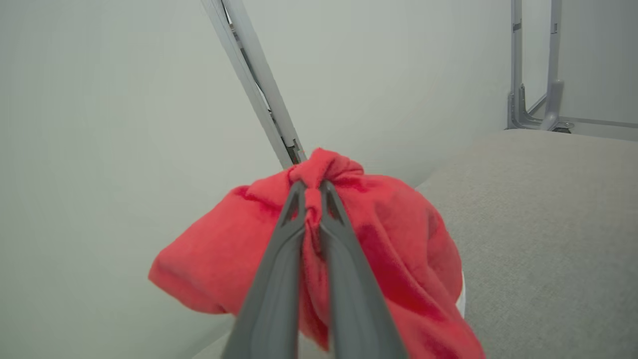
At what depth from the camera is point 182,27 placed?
45.6 cm

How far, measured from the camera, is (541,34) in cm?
88.9

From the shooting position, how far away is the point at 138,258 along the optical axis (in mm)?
533

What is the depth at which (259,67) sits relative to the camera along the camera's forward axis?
547mm

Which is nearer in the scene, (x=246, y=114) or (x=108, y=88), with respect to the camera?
(x=108, y=88)

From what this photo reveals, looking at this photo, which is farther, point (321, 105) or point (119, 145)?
point (321, 105)

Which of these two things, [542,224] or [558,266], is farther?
[542,224]

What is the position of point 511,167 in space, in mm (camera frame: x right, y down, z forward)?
(366, -10, 454)

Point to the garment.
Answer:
[398, 249]

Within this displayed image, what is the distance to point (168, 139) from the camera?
0.500 metres

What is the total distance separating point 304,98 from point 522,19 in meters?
0.966

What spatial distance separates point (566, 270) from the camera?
27.7cm

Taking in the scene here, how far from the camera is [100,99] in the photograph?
0.428m

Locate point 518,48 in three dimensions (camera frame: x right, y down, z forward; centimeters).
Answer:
(80.2, -50.0, 94.0)

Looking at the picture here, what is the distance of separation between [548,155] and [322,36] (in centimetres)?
53.9

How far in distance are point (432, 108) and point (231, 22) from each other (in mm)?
680

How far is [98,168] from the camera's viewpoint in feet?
1.494

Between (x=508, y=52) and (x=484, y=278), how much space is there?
1.052 m
